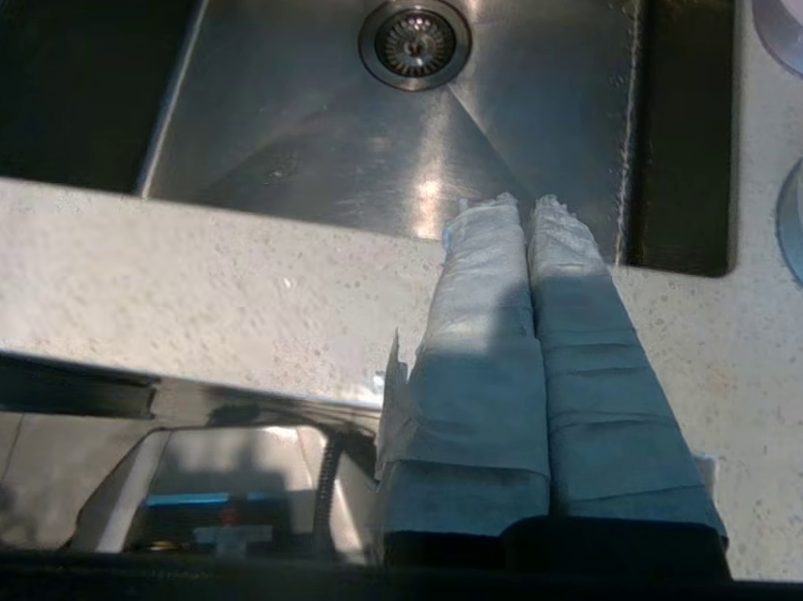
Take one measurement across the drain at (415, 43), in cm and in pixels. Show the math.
Physical size ≈ 11.5 cm
Edge pixels: (359, 43), (469, 43)
Size in the image = 469 − 359 = 110 px
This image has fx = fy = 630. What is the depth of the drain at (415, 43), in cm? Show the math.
Depth = focal length × physical size ÷ size in the image = 630 × 11.5 ÷ 110 = 65.9 cm
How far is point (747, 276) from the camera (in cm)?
35.4
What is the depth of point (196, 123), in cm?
63.2
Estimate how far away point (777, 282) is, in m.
0.35
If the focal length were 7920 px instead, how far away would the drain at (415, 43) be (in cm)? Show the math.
Depth = focal length × physical size ÷ size in the image = 7920 × 11.5 ÷ 110 = 828.0 cm
